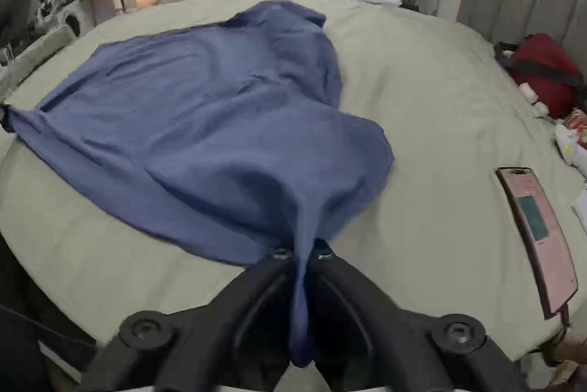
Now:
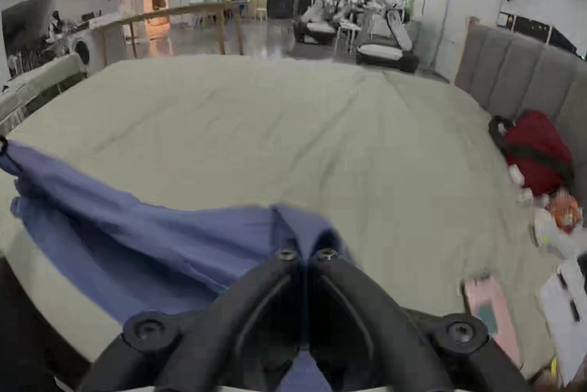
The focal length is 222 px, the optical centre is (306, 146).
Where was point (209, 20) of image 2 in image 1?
out of view
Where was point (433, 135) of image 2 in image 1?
[438, 48]
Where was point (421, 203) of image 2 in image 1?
[435, 92]
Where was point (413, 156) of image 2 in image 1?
[419, 58]
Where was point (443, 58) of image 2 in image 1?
[444, 9]
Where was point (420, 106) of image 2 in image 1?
[422, 28]
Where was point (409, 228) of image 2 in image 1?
[425, 109]
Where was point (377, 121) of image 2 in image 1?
[378, 32]
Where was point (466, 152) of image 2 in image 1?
[475, 66]
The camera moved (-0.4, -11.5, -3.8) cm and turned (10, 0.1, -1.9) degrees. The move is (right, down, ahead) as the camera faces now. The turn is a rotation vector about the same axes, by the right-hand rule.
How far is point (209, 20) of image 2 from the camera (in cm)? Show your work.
Same point in image 1: out of view, so can't triangulate
Estimated depth: about 561.5 cm
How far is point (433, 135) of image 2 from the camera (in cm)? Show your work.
Same point in image 1: (438, 48)
Lens distortion: too large to triangulate
Estimated depth: about 50.2 cm
